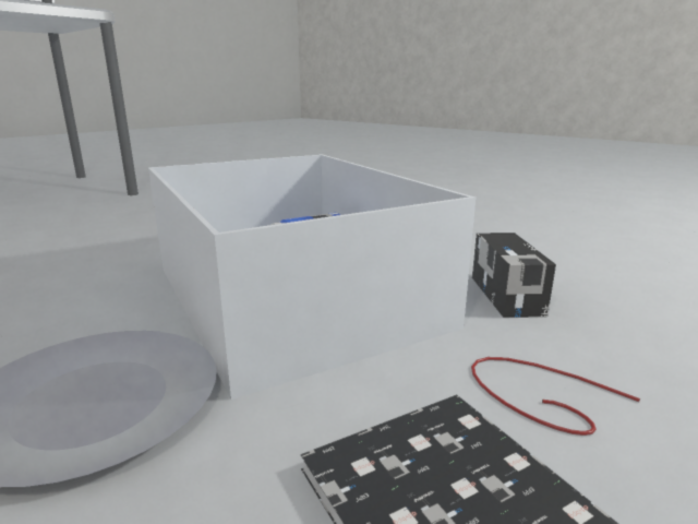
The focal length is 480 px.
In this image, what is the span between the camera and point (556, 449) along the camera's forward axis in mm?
409

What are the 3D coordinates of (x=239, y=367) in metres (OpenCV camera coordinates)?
(-0.107, 0.102, 0.466)

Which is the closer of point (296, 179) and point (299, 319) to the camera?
point (299, 319)

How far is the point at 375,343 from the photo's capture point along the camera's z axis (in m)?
0.543

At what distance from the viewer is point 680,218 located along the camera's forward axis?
1.104 metres

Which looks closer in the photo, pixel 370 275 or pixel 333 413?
pixel 333 413

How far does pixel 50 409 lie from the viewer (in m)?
0.451

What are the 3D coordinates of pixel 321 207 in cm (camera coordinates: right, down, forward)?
(-5.3, -10.2, 90.4)

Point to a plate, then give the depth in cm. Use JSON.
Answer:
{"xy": [96, 403], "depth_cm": 46.0}

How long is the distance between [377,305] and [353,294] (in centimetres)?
3.6

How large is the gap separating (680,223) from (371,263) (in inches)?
36.07

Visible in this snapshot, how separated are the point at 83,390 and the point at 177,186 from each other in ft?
1.243

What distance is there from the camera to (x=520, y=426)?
43.6cm

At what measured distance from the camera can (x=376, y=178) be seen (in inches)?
28.30

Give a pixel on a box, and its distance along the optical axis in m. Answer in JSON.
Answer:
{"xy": [513, 274], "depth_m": 0.614}

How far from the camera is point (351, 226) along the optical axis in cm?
47.9

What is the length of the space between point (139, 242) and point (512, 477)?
0.809 m

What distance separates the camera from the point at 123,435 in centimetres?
41.5

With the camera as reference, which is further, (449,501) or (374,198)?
(374,198)
